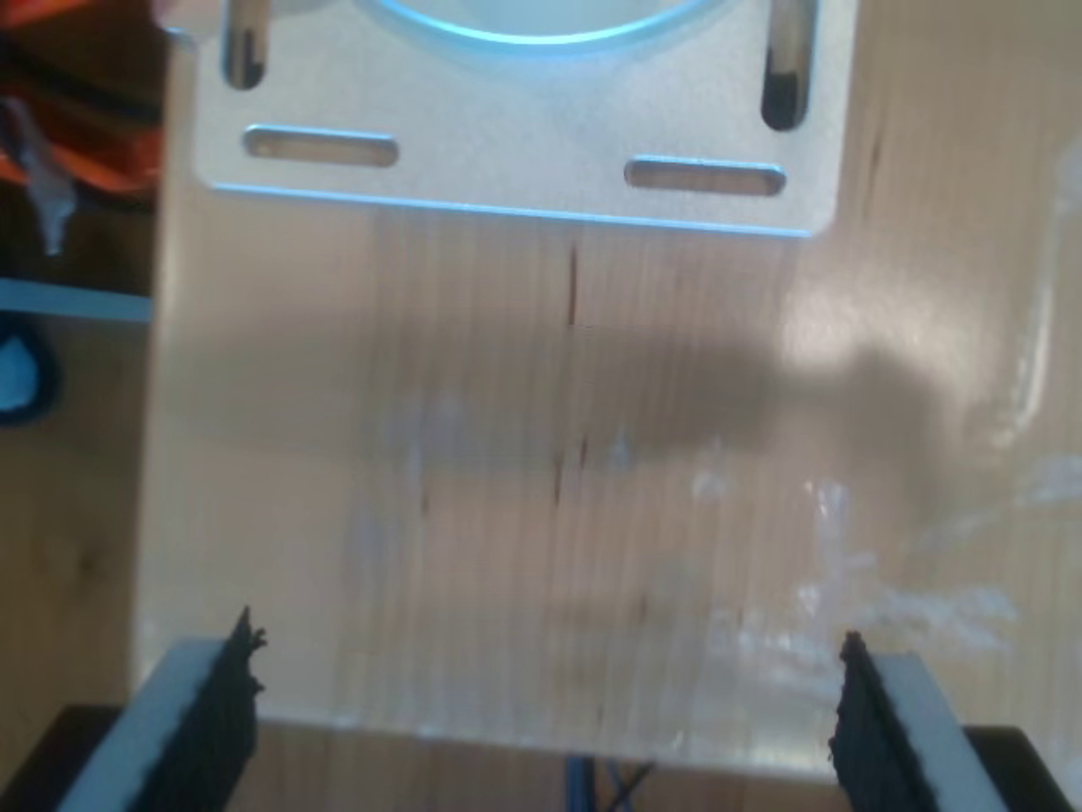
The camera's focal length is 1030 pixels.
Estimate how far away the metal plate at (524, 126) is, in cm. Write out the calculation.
True size ≈ 12.4 cm
Edge pixels: (196, 117), (844, 117)
Apparent size = 844 - 196 = 648 px
Distance = focal length * true size / apparent size = 1030 * 12.4 / 648 = 19.7 cm
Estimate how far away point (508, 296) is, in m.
0.206
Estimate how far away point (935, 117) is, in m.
0.202
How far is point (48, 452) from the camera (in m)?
1.057
